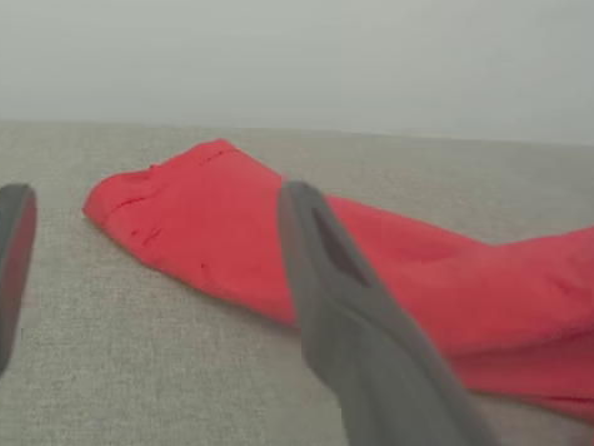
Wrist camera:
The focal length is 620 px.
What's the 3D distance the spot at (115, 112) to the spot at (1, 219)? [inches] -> 23 in
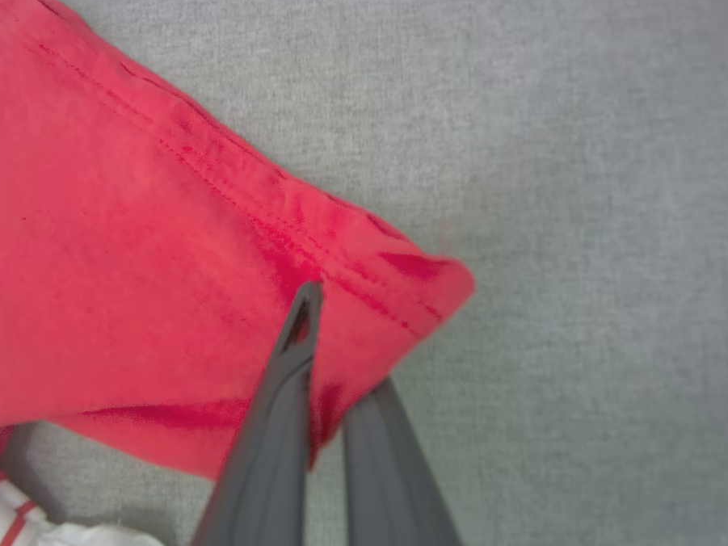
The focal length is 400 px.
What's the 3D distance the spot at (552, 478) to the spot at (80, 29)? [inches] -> 9 in
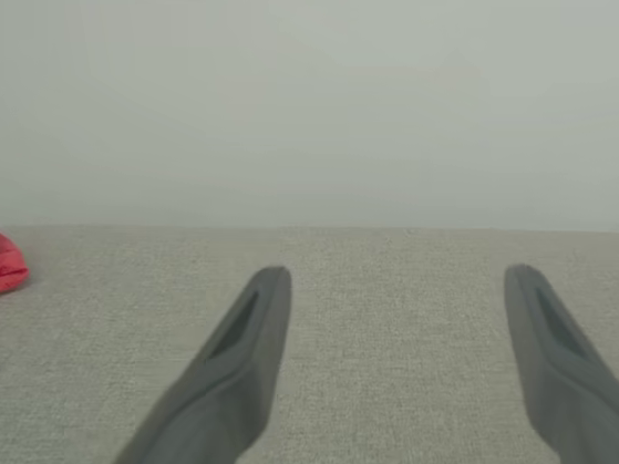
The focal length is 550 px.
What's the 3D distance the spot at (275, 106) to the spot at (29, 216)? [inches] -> 13 in
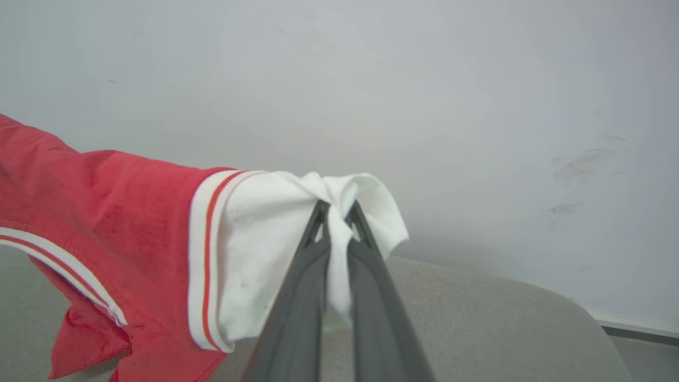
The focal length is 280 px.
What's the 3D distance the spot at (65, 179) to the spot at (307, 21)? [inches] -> 14 in
